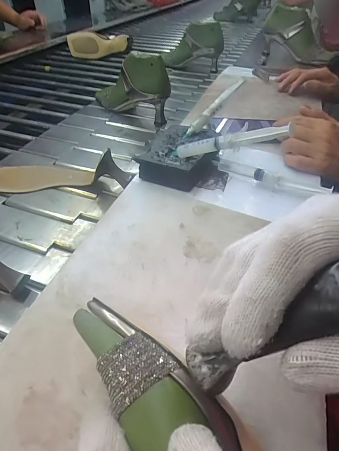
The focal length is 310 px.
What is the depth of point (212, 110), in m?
0.46
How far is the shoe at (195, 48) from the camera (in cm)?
100.5
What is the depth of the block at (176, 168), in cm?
45.4
